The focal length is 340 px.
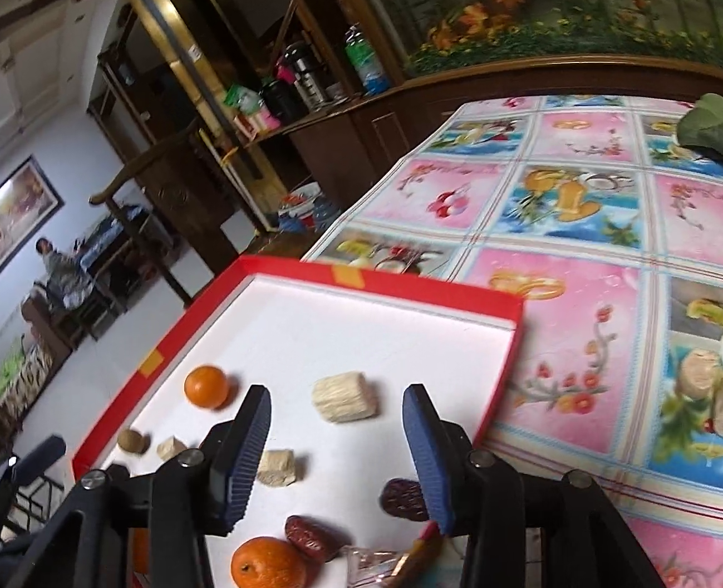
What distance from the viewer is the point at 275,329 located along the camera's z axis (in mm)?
255

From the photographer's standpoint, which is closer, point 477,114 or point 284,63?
point 477,114

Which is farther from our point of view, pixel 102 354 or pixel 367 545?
pixel 102 354

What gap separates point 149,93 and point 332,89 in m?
2.627

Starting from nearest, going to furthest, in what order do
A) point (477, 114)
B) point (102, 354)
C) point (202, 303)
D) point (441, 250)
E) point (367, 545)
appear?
point (367, 545) → point (441, 250) → point (202, 303) → point (477, 114) → point (102, 354)

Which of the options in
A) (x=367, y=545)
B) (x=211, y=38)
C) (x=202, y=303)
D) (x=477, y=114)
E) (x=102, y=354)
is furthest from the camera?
(x=102, y=354)

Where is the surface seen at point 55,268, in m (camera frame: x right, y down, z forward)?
(-3.071, -0.307, 2.423)

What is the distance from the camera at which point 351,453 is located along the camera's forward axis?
0.159 metres

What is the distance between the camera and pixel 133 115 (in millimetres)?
2605

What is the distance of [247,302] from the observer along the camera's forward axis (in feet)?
0.984

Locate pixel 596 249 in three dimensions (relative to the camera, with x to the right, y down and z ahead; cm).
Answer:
(16.4, -3.2, 19.5)

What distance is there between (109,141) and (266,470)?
520.1 cm

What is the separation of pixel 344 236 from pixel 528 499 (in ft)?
0.935

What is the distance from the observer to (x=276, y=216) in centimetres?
216.2

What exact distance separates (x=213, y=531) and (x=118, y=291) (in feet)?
13.083

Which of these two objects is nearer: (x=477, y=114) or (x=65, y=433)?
(x=477, y=114)

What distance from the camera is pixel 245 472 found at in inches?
3.02

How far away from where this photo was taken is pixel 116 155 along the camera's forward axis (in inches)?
142.78

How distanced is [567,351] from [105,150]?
5.379m

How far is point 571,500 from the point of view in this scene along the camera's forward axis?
58 millimetres

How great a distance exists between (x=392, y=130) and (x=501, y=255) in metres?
1.263

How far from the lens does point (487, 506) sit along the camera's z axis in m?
0.059

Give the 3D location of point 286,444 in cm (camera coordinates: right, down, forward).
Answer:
(-4.1, 8.4, 17.5)
